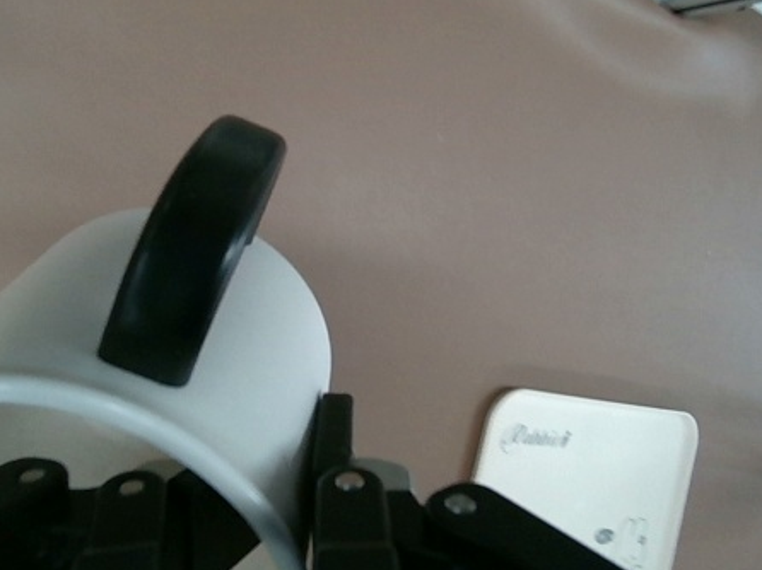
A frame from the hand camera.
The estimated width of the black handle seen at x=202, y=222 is 0.6in.
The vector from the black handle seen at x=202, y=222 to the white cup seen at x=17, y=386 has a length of 1.5in.
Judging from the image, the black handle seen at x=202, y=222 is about 1.9in long.
